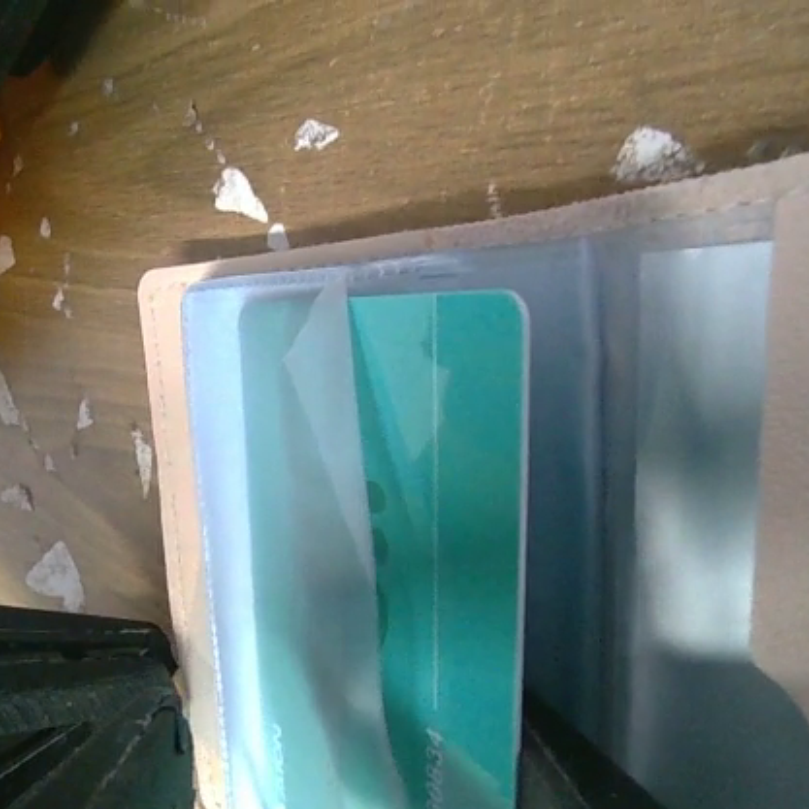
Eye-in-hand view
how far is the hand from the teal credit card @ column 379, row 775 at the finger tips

0.009 meters

